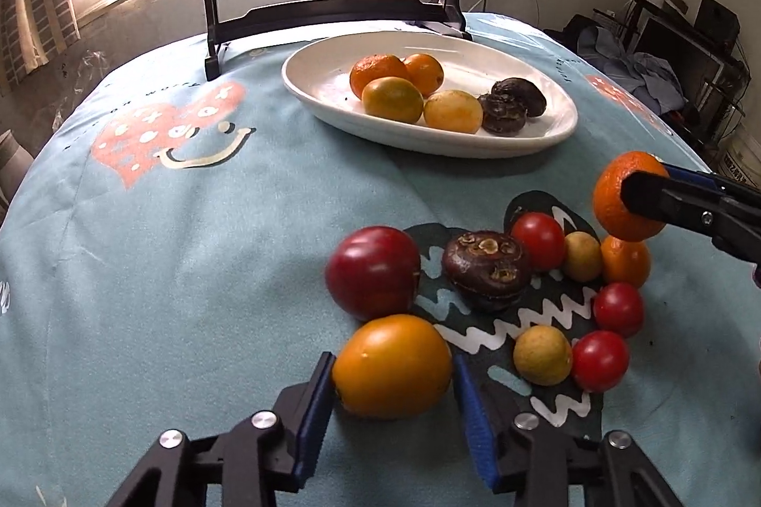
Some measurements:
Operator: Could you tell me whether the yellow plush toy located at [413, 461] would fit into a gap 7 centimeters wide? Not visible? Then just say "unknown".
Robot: unknown
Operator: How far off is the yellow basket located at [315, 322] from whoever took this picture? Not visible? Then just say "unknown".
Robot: unknown
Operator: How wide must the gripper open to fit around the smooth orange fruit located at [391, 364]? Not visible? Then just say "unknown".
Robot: Approximately 4.0 centimeters
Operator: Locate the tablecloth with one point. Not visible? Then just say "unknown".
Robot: [157, 285]
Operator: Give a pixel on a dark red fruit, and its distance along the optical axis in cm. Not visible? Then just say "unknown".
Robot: [372, 272], 11.7 centimeters
